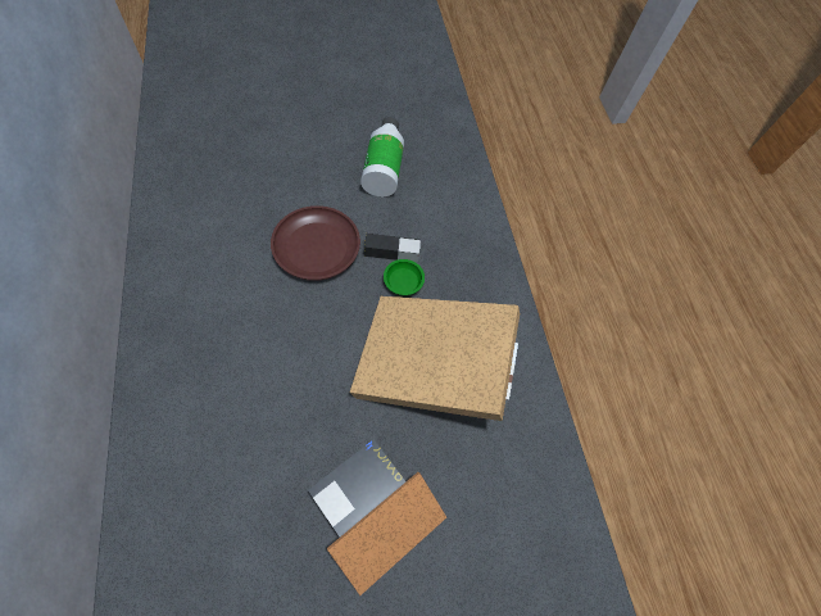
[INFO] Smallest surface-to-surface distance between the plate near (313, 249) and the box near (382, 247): 7 mm
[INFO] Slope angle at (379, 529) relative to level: 35 degrees
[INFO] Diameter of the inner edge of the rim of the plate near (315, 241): 125 mm
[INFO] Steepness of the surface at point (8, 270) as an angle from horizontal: 90 degrees
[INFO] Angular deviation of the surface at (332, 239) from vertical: 90 degrees
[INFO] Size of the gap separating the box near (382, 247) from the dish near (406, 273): 6 mm
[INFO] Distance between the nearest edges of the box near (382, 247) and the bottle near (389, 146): 93 mm
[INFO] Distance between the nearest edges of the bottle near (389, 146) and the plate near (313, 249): 60 mm
